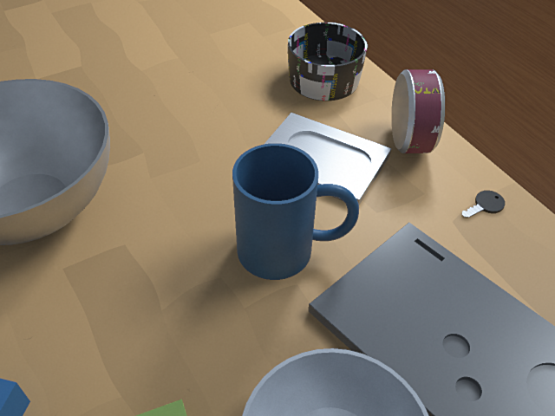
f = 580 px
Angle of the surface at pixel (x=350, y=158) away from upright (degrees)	90
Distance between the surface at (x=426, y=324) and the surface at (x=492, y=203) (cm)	16.8
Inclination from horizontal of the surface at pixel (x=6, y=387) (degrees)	1
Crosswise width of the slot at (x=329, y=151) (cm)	4.2
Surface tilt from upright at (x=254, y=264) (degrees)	0
